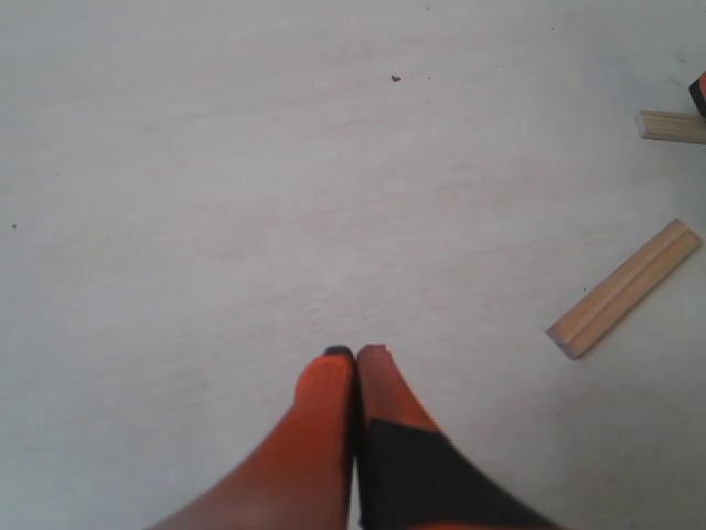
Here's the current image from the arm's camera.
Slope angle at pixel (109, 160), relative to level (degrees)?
0

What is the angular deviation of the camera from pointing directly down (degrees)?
28

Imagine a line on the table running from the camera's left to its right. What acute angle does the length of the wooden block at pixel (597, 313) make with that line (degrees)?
39

